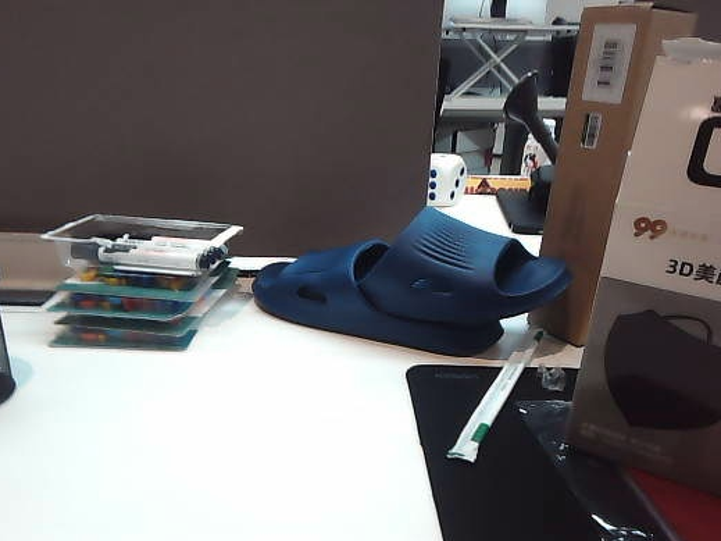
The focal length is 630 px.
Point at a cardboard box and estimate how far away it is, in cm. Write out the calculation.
Location: (671, 383)
Opposite edges: (666, 45), (666, 476)
Apparent size = 476 - 45 = 431 px
Real size ≈ 25.3 cm
Distance = focal length × real size / apparent size = 630 × 25.3 / 431 = 37.0 cm
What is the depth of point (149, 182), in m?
0.752
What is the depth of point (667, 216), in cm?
35.3
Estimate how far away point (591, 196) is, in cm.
56.9
